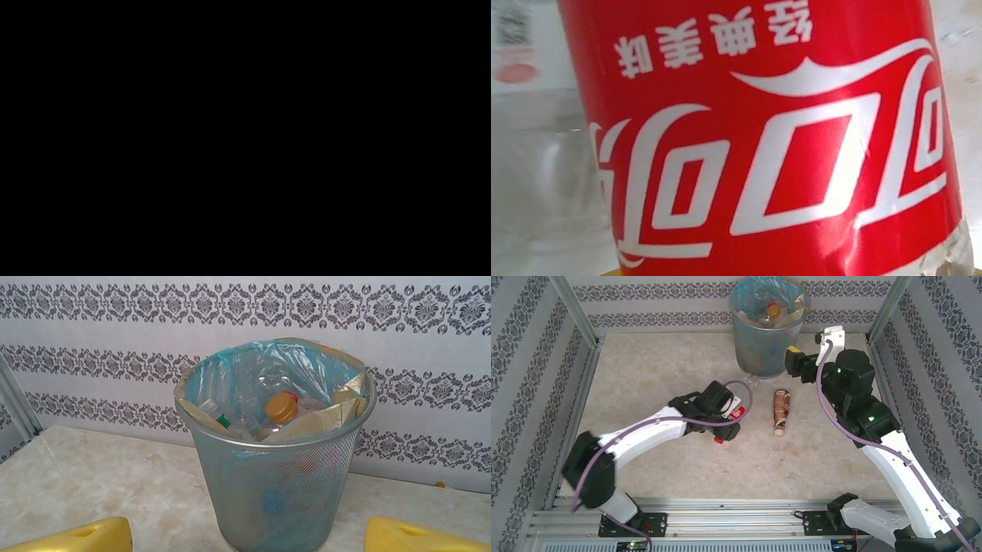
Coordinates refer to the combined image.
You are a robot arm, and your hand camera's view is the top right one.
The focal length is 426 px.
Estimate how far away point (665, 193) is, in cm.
6.0
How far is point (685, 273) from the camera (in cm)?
6.1
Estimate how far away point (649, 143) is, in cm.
6.1
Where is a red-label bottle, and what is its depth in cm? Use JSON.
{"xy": [764, 108], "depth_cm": 5.8}
